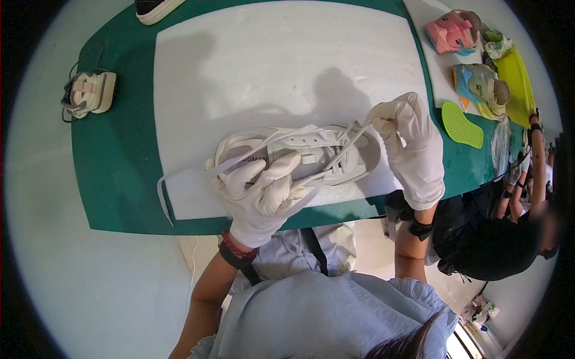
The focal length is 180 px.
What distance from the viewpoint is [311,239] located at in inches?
16.95

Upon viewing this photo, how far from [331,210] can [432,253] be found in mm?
812

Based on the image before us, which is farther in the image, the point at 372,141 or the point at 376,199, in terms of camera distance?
the point at 376,199

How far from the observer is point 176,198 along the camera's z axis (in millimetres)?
283

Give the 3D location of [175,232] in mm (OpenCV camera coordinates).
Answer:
(-219, 105, 304)

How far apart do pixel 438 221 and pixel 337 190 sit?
0.678 meters

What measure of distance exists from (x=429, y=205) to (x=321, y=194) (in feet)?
0.556

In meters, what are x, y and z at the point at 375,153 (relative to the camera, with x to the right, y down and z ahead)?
(0.129, -0.036, 0.243)

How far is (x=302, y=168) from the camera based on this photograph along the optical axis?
239 millimetres

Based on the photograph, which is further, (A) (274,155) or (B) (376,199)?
(B) (376,199)

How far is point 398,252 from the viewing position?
297mm

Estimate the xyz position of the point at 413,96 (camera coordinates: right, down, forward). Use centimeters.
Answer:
(13.9, -9.0, 15.1)

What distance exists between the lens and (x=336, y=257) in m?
0.417

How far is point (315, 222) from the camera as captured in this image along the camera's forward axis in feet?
1.052

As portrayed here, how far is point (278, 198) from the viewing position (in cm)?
19.2

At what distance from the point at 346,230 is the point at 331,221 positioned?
17.5cm

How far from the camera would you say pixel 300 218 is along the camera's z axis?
1.040ft

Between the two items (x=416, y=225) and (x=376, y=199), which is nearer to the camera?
(x=416, y=225)

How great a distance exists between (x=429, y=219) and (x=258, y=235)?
0.246m

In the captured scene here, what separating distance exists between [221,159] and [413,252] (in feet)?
1.160

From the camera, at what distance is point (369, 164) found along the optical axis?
247 millimetres
